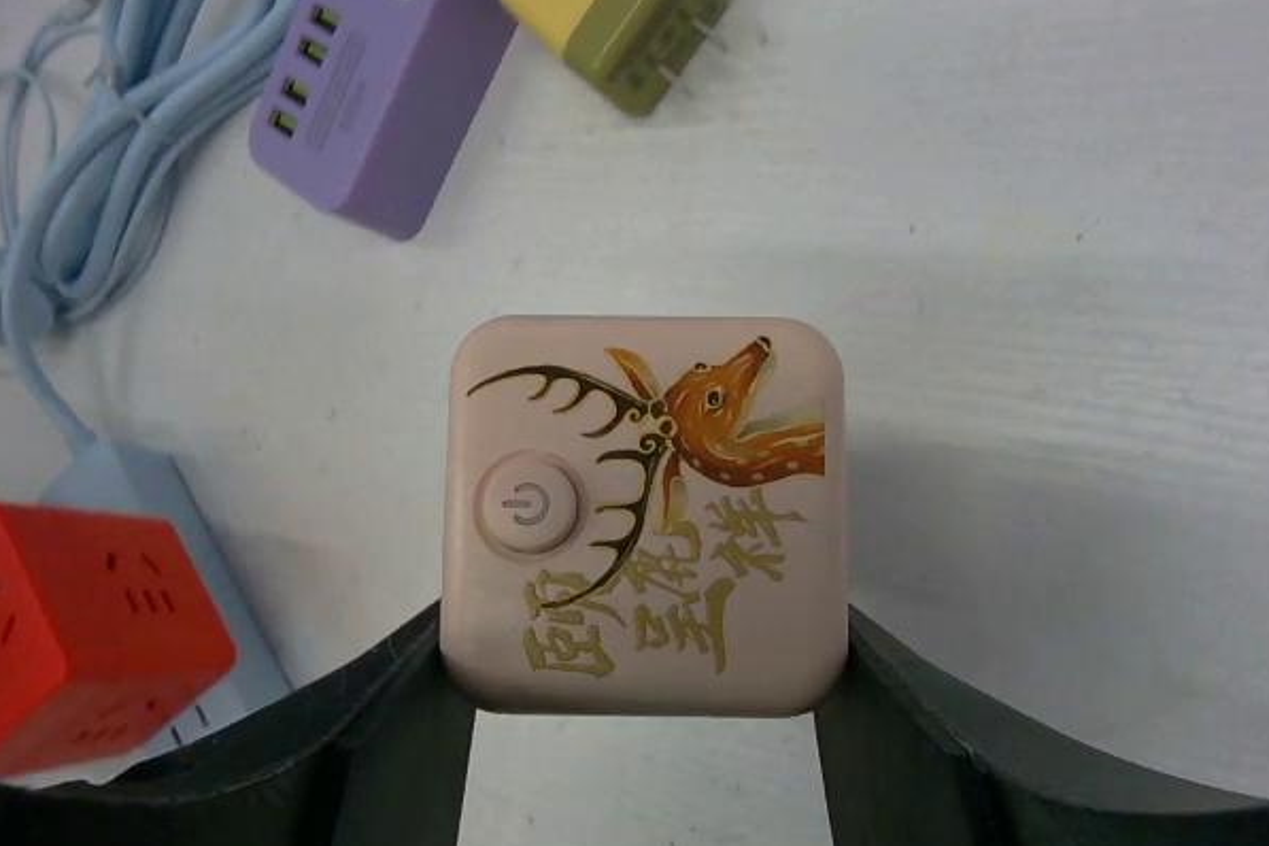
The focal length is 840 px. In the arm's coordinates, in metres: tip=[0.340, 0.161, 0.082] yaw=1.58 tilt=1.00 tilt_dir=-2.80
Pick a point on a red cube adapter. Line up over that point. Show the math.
Red cube adapter: at (92, 619)
Where the gripper would land: (646, 615)
Gap right in the picture ~ -0.170 m
Gap up in the picture ~ -0.007 m
Picture right, in the arm's axes = (cos(yaw), sin(yaw)) = (cos(1.58), sin(1.58)) = (-0.009, 1.000)
Picture up, in the arm's axes = (-sin(yaw), cos(yaw)) = (-1.000, -0.009)
Move = gap right * picture right + gap up * picture up = -0.170 * (-0.009, 1.000) + (-0.007) * (-1.000, -0.009) = (0.009, -0.170) m
Target = tip + move = (0.340, 0.161) + (0.009, -0.170) = (0.349, -0.009) m
Distance to move = sqrt(0.009**2 + (-0.170)**2) = 0.170 m
Lined up to begin with (within 0.02 m)? 0.170 >= 0.02, so no
